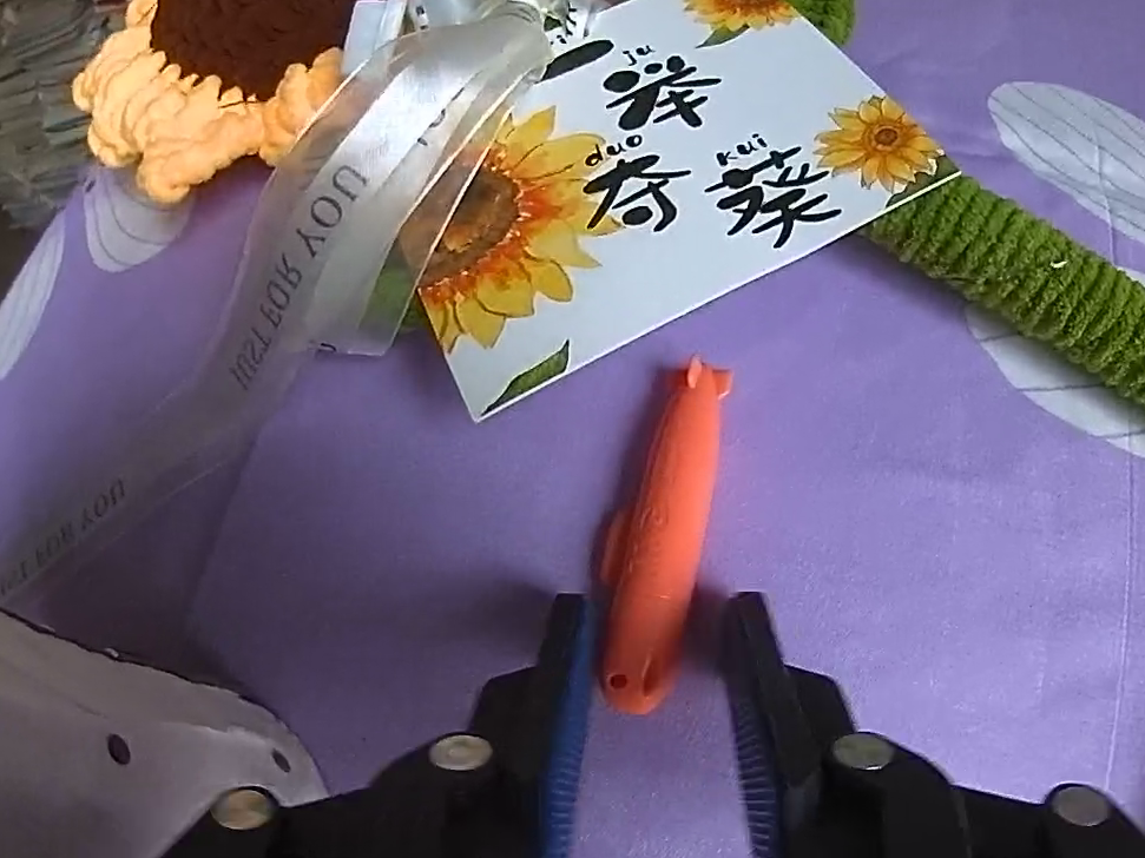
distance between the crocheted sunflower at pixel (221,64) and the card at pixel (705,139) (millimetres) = 152
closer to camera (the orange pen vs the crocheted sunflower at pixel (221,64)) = orange pen
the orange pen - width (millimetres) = 18
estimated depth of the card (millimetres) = 144
